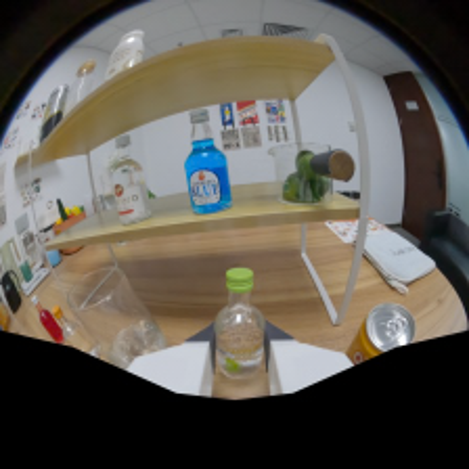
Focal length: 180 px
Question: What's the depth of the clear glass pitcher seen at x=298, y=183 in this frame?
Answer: The clear glass pitcher seen at x=298, y=183 sits about 14.6 cm away.

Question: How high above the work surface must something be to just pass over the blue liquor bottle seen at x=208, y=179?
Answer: It reaches 25.2 cm.

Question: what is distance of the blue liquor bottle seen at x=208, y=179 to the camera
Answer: 14.8 cm or so.

